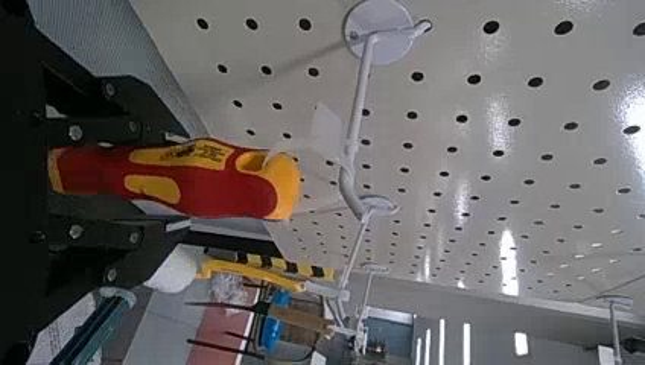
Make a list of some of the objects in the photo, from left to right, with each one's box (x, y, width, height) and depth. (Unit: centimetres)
yellow tool: [198, 259, 106, 33], 29.1 cm
clear plastic bag: [210, 272, 38, 44], 263.5 cm
blue plastic object: [260, 290, 31, 63], 207.5 cm

